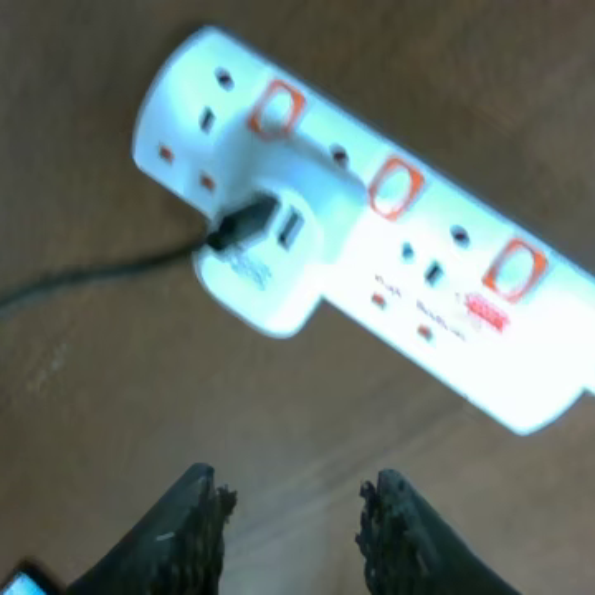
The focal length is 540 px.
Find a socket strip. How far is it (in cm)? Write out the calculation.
Pixel: (456, 286)
Edge pixels: (326, 298), (420, 161)
Span in the image = sqrt((420 - 326)^2 + (298 - 161)^2) = 166 px
Physical span ≈ 6.6 cm
Distance from the camera = focal length * physical span / span in the image = 540 * 6.6 / 166 = 21.5 cm
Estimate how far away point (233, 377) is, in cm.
28.9
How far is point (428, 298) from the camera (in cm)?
21.1
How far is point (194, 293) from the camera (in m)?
0.280
